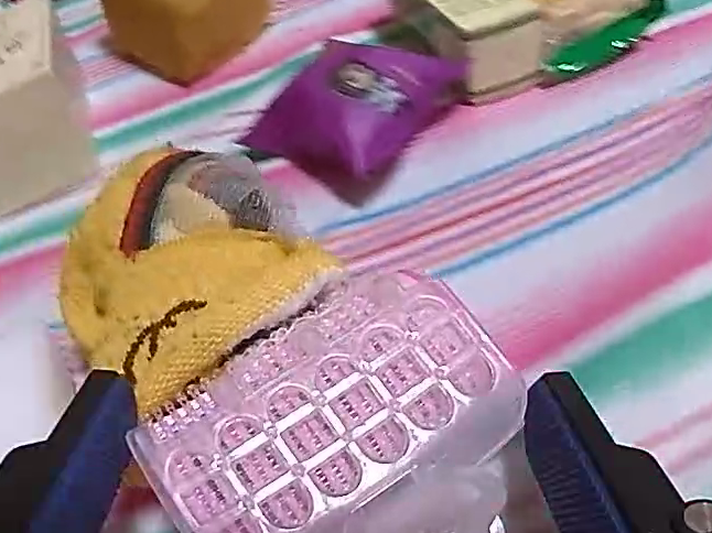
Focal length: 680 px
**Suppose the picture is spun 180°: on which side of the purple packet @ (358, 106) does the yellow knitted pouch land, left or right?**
right

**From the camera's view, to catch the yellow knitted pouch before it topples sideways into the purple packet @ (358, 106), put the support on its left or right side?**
right

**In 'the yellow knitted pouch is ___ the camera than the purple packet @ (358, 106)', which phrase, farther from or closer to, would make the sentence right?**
closer to

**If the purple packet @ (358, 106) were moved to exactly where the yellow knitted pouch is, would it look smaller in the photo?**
no

